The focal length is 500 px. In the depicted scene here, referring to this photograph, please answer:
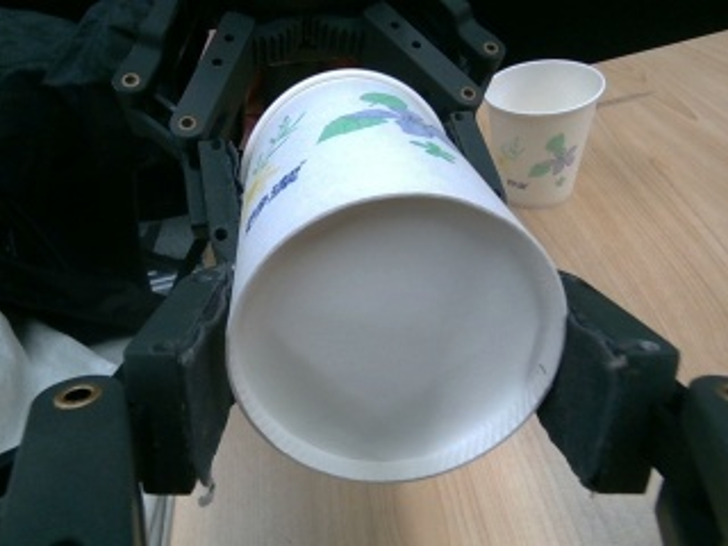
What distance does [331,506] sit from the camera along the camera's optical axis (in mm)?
238

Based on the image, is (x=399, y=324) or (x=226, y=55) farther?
(x=226, y=55)

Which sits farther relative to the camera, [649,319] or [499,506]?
[649,319]

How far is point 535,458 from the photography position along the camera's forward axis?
0.238 m

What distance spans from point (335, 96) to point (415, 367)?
7.0 cm

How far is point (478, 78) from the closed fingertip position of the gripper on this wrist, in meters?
0.099

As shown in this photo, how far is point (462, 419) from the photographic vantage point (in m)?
0.089

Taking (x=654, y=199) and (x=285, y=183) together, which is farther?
(x=654, y=199)

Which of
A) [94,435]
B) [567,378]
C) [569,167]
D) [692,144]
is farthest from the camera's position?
[692,144]

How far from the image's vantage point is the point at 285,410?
98mm

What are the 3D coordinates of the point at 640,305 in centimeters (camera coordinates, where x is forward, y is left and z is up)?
(28.8, -15.6, -1.9)

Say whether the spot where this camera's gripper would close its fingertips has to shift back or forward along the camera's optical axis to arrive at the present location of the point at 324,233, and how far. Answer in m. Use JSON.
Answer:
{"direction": "back", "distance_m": 0.028}

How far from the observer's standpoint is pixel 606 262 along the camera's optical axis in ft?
1.033

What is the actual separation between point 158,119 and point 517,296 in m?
0.119

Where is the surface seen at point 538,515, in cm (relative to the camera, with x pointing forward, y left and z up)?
(22.1, -7.6, -10.7)

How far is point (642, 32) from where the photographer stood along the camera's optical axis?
0.596 m

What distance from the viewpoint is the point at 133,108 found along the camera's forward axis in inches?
5.49

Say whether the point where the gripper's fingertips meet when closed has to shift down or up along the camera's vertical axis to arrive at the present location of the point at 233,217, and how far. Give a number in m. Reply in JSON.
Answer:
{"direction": "up", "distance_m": 0.021}

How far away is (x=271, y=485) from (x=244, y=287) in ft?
0.672

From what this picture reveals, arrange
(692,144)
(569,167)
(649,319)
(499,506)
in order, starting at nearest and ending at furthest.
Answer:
(499,506)
(649,319)
(569,167)
(692,144)

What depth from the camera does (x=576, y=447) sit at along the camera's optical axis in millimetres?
81

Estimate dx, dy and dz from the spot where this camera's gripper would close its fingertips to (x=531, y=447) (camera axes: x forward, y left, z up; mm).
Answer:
(130, -78, -77)

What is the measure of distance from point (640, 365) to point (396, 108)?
3.03 inches

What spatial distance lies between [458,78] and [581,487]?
0.185m

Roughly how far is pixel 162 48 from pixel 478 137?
0.099 m

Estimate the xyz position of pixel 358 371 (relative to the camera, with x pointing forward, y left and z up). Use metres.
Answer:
(0.098, 0.001, -0.019)

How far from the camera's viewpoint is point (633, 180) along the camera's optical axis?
36.3 cm
